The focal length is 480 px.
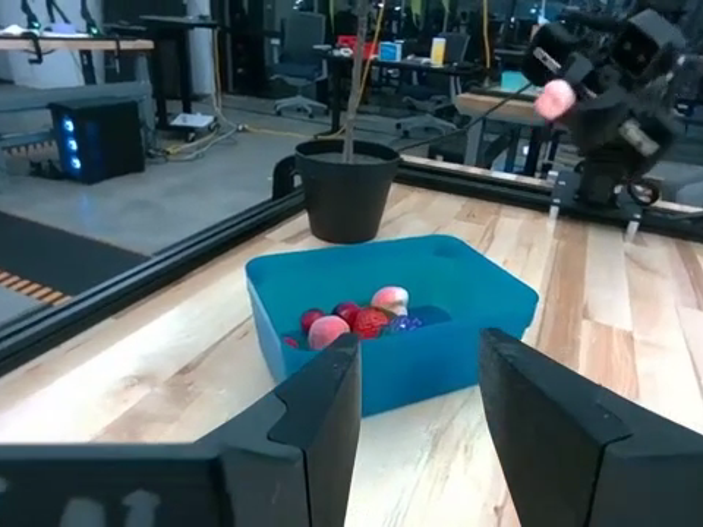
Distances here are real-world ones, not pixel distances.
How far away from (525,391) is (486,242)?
0.542 metres

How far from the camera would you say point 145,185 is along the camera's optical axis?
10.935ft

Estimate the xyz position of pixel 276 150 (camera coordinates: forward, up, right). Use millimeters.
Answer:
(4366, 1033, -680)

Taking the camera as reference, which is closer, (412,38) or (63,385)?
(63,385)

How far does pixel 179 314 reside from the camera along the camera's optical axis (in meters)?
0.407

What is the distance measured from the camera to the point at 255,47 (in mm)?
5255

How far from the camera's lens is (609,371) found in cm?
37.1

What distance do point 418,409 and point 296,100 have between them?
18.221ft

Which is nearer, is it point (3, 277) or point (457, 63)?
point (3, 277)

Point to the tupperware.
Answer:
[391,325]

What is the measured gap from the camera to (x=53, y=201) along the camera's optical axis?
294.1 centimetres

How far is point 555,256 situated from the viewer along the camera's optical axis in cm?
56.7

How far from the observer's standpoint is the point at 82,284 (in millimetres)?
2103

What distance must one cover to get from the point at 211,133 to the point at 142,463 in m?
4.821

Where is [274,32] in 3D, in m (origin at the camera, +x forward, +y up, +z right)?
(5.059, 2.439, -0.806)

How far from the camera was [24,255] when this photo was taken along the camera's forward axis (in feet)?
7.555

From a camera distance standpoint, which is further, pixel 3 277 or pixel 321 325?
pixel 3 277

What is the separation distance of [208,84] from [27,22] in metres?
1.944
